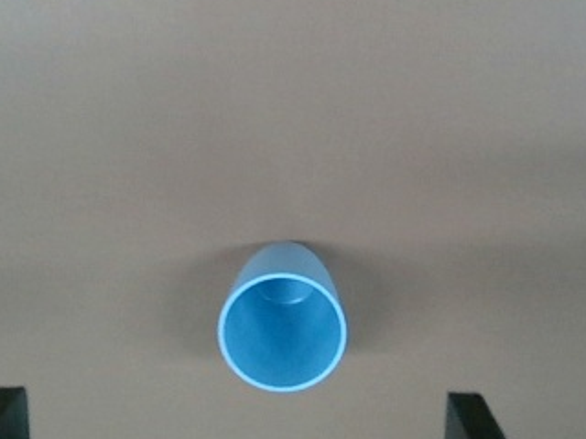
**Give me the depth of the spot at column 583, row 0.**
approximately 48.6 cm

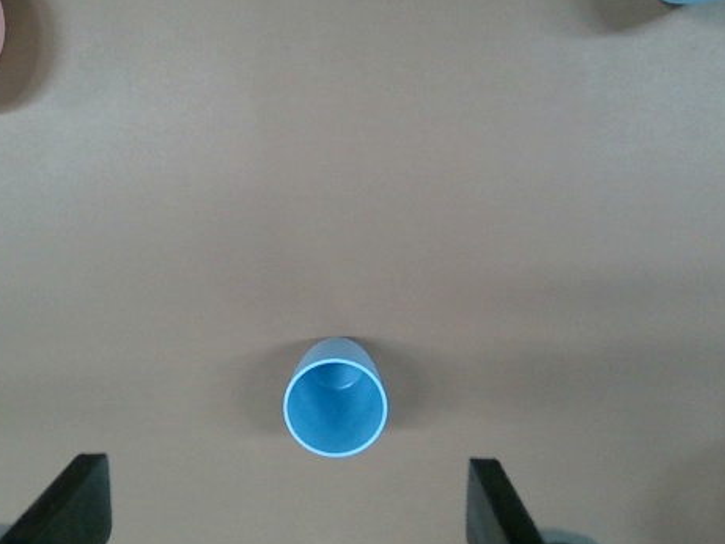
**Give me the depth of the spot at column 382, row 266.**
approximately 55.1 cm

